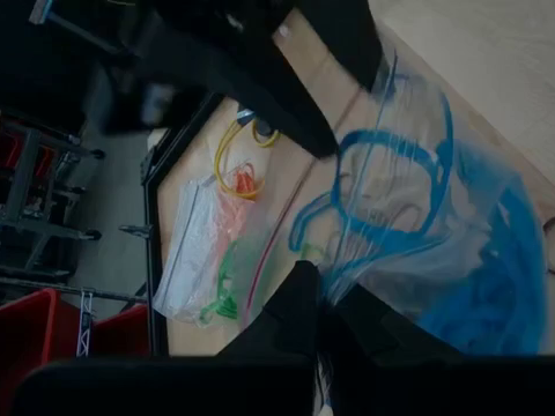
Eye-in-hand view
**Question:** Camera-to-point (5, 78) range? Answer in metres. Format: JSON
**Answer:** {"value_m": 3.69}

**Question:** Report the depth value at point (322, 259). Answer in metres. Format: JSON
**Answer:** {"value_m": 0.36}

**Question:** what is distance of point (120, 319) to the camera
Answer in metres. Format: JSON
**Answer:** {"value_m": 1.35}

